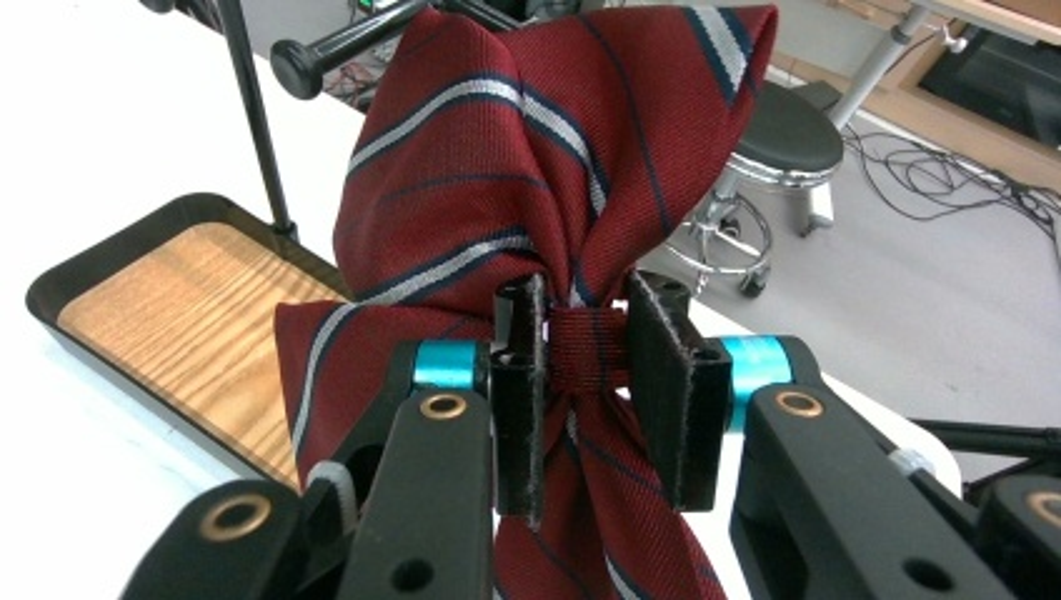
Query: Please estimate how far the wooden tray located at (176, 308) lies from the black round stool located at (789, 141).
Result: The vector from the wooden tray located at (176, 308) to the black round stool located at (789, 141) has a length of 99.2 cm.
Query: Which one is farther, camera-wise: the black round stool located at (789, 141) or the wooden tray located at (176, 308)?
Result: Between the wooden tray located at (176, 308) and the black round stool located at (789, 141), the one that lies farther from the camera is the black round stool.
